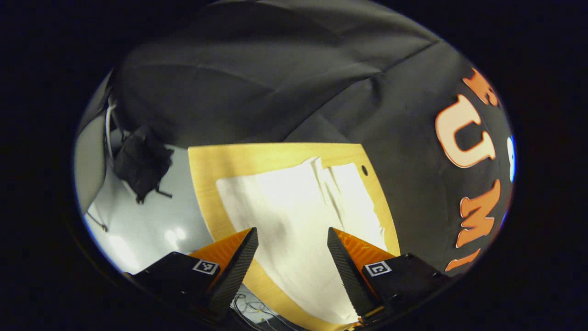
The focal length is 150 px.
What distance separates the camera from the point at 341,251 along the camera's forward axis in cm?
9.6

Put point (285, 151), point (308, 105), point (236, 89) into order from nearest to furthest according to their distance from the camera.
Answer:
point (285, 151) → point (236, 89) → point (308, 105)

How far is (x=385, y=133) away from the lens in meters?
0.56

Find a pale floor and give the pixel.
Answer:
(151, 220)

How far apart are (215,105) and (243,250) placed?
58.4 cm

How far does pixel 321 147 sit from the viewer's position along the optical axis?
37.2cm

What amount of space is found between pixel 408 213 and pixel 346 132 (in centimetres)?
56.7

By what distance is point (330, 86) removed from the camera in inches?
19.69

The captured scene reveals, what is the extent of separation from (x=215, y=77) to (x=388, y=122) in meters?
0.72

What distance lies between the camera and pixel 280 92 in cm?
49.2

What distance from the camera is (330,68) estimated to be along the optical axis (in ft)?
1.33

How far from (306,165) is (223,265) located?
255mm

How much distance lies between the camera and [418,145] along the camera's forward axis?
46.4 centimetres

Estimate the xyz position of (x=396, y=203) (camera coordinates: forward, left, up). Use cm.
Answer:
(58.4, -50.2, -19.7)

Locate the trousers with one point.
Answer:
(294, 207)

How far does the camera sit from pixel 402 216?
557mm

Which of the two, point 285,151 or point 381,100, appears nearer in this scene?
point 285,151

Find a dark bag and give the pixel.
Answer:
[142,161]

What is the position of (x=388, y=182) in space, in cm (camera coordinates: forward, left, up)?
(60.9, -45.6, -7.5)

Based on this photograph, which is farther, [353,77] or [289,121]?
[289,121]
